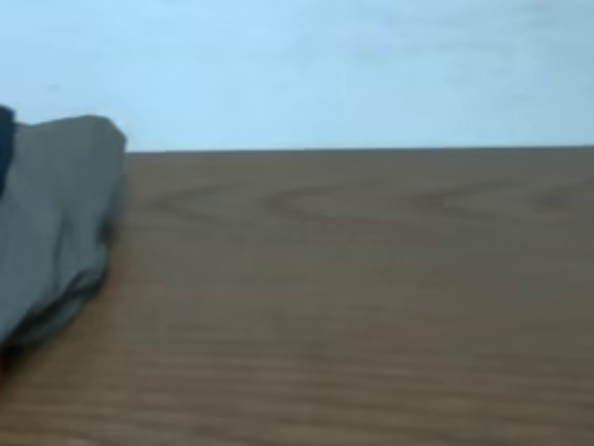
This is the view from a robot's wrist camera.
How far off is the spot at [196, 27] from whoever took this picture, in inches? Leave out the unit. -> 22.5
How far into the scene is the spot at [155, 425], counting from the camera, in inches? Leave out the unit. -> 13.0
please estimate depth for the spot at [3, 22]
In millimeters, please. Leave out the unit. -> 545
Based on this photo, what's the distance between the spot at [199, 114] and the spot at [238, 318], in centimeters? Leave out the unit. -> 24.7
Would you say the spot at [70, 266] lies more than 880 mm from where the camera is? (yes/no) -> No.
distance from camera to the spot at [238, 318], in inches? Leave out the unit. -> 16.2
